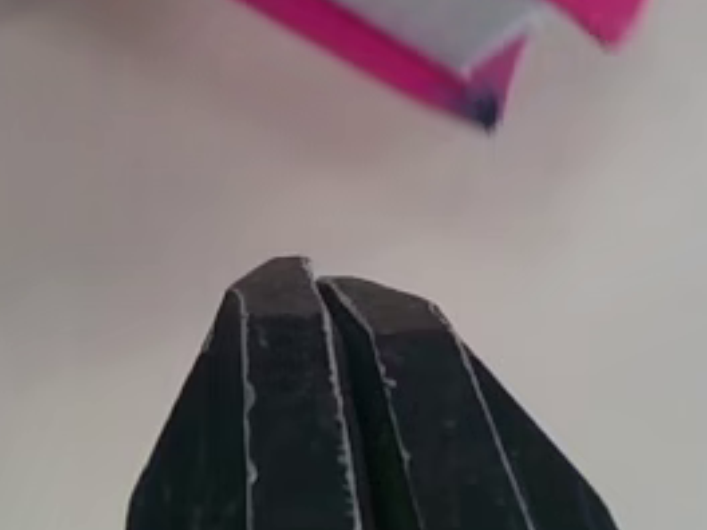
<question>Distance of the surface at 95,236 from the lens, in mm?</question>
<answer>154mm.</answer>
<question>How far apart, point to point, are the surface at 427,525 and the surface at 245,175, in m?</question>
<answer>0.11m.</answer>
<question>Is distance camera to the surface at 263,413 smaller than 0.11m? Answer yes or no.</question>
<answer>Yes.</answer>
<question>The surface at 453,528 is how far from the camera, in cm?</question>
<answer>7cm.</answer>
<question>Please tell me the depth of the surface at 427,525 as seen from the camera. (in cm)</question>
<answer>6cm.</answer>
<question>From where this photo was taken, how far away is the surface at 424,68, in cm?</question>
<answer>14cm.</answer>
